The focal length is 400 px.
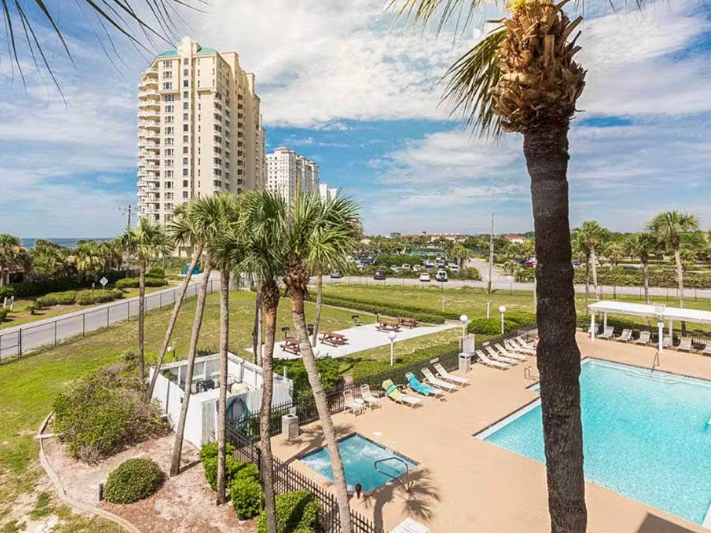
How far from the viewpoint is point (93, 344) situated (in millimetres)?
22780

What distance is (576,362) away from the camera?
323 centimetres

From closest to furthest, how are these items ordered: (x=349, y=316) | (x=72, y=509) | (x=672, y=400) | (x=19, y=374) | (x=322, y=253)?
1. (x=322, y=253)
2. (x=72, y=509)
3. (x=672, y=400)
4. (x=19, y=374)
5. (x=349, y=316)

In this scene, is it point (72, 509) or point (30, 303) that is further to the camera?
point (30, 303)

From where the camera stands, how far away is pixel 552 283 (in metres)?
3.19

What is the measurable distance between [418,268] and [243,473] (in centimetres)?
6364

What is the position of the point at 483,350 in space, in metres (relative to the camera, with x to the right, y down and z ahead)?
(6.31, 4.14, 19.61)

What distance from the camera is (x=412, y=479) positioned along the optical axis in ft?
30.7

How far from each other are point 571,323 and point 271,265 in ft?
14.7

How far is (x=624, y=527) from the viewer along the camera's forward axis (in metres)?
7.59

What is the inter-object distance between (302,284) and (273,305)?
777 mm

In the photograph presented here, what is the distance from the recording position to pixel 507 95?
3245 millimetres

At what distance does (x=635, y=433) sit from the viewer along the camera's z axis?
1262cm

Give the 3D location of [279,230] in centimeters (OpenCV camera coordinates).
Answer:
(-119, -56, 620)

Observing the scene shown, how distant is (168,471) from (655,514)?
36.5ft

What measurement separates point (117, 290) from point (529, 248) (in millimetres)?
70486

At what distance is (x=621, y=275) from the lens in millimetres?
52138

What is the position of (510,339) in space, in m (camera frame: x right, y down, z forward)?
(8.14, 3.84, 20.79)

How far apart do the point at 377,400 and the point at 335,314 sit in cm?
1999

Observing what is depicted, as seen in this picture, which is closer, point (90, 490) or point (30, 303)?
point (90, 490)

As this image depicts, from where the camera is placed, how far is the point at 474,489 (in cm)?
894

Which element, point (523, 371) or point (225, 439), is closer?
point (225, 439)

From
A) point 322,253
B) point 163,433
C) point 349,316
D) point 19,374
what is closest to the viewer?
point 322,253
